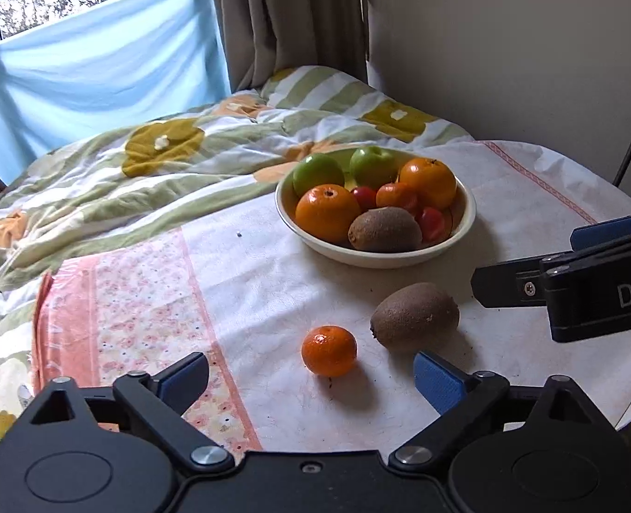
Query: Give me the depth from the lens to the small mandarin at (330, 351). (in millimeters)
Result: approx. 218 mm
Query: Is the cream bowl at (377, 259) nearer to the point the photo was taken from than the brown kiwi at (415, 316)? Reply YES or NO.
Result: NO
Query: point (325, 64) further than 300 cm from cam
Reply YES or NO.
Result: NO
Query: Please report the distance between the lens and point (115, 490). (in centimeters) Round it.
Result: approx. 4 cm
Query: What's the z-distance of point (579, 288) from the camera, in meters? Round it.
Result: approx. 0.07 m
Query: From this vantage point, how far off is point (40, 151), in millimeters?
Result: approx. 1110 mm
